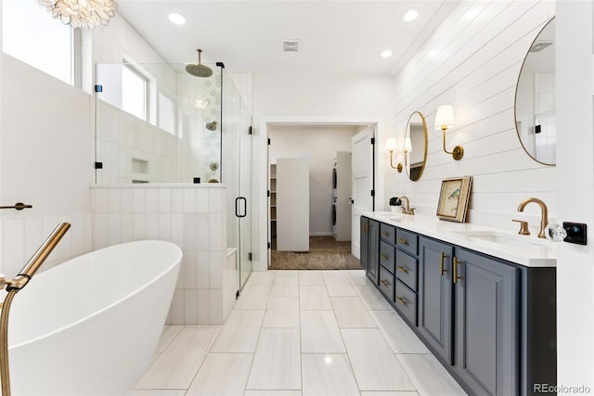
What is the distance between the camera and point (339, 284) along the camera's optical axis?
307 centimetres

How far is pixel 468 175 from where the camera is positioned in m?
2.08

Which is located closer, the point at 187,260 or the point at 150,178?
the point at 187,260

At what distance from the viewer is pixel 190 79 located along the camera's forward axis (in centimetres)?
262

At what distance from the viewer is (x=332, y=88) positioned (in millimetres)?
3641

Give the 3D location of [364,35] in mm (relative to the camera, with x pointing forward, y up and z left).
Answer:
(2762, 1751, -726)

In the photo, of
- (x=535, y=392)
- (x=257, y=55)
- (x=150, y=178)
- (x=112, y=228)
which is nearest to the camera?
(x=535, y=392)

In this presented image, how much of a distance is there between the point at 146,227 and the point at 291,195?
3046mm

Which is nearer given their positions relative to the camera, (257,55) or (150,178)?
(150,178)

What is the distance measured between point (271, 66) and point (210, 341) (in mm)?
3235

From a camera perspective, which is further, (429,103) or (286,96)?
(286,96)

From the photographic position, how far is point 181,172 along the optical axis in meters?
2.45

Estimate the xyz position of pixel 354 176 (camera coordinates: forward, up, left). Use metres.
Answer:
(4.43, 0.37, -0.99)

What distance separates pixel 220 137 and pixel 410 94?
2349mm

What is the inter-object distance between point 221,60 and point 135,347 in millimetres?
3293

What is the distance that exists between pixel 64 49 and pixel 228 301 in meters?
2.46

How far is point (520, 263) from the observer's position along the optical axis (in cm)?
99

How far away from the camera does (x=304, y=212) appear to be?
16.0 ft

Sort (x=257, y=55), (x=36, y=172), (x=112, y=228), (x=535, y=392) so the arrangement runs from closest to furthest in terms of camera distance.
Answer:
(x=535, y=392) < (x=36, y=172) < (x=112, y=228) < (x=257, y=55)

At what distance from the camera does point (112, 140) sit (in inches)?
90.7

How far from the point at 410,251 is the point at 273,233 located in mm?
4406

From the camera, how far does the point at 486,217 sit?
1856 mm

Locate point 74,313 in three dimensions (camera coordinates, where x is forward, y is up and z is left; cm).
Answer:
(160, -72, 139)
